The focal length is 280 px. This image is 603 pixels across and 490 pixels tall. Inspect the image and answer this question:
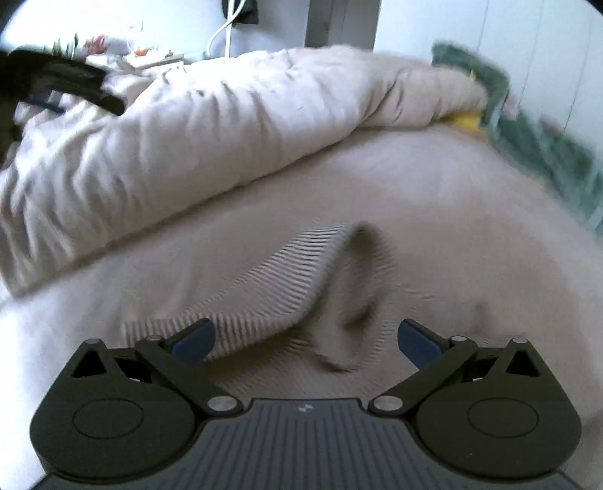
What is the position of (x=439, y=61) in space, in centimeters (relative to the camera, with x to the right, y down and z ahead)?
(48.1, -72.1, 74.8)

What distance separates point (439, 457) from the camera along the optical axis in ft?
0.126

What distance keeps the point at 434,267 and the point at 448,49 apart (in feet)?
3.159

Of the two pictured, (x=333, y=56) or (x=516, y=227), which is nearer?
(x=516, y=227)

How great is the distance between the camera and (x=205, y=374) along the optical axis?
0.615 ft

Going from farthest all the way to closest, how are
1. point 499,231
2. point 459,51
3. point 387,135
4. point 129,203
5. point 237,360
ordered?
point 459,51, point 387,135, point 499,231, point 129,203, point 237,360

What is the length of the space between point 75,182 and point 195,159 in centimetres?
15.6

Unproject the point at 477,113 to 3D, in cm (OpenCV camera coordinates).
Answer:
(59.8, -51.1, 75.2)

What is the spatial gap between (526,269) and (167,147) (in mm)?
507

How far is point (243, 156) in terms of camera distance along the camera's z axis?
35.2cm

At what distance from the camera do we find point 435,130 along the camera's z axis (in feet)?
2.170

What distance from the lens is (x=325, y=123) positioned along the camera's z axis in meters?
0.441

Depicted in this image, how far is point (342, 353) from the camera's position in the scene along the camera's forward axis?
207 millimetres

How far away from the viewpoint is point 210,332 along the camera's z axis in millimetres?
114

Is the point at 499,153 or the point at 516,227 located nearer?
the point at 516,227

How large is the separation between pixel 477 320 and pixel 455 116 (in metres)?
0.829

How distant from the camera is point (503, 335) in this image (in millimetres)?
238

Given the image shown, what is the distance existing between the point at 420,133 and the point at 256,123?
18.15 inches

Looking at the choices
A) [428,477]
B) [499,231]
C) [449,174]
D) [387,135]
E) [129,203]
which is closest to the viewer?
[428,477]

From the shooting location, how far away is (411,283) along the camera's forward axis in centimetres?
28.4

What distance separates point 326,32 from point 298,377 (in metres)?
3.457

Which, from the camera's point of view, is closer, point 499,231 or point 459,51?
point 499,231

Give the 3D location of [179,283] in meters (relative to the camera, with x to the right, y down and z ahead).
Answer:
(-0.128, 0.025, 0.255)
